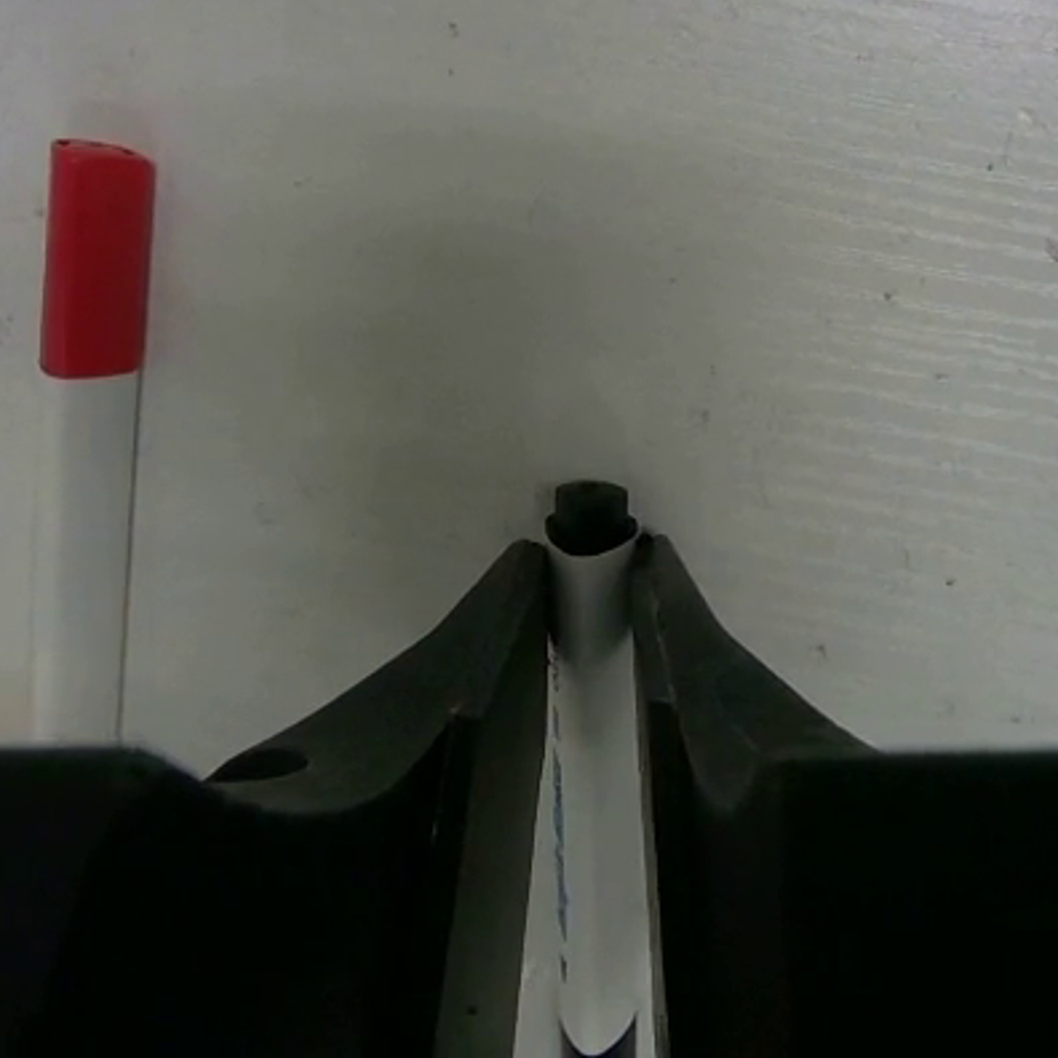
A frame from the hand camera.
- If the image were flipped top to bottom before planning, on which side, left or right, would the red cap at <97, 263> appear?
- Left
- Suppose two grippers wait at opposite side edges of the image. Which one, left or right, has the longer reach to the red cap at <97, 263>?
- Right
